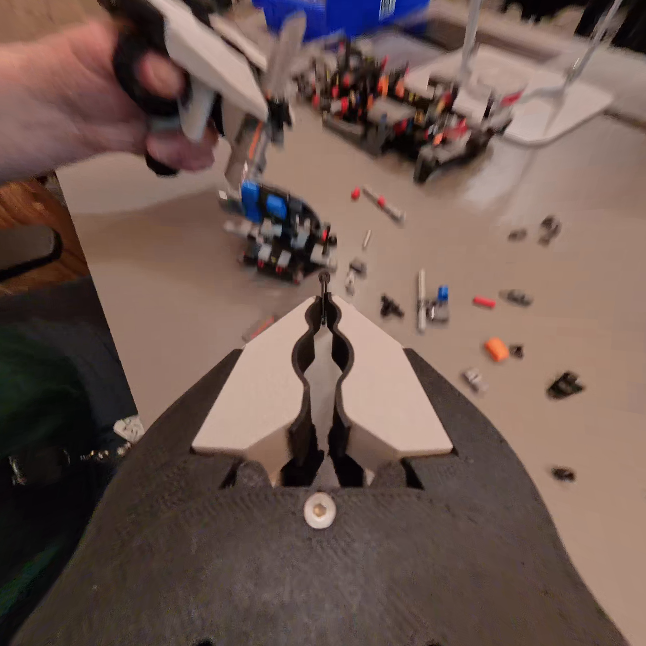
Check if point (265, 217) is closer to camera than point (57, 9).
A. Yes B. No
A.
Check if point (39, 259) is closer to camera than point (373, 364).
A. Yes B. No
B.
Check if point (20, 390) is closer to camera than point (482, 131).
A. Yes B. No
A.
